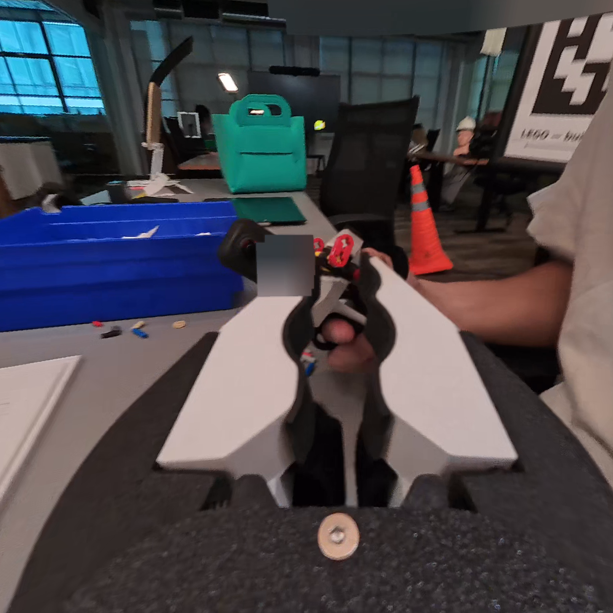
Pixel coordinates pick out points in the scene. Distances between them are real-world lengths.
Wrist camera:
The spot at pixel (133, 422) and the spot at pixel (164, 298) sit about 38.2 cm from each other.
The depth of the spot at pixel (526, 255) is 267.4 cm.
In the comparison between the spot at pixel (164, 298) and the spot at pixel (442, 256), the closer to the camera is the spot at pixel (164, 298).
